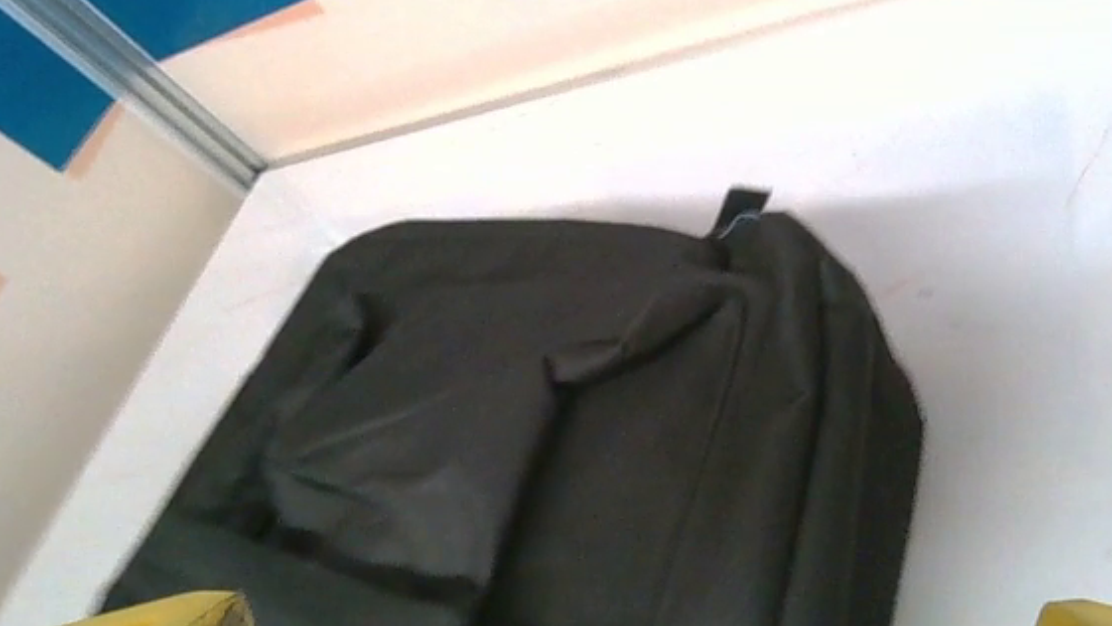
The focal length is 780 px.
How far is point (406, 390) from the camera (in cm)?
28.7
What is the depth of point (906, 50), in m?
0.47
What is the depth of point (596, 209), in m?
0.53
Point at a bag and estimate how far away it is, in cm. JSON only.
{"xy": [551, 493], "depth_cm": 25.2}
